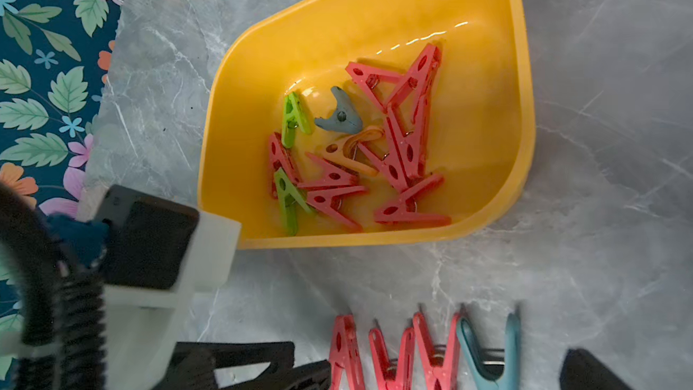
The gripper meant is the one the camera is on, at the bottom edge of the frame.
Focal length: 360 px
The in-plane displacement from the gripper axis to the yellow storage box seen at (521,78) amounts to 6.6 cm to the right and 4.8 cm up.
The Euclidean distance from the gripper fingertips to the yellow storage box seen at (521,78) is 13.3 cm.
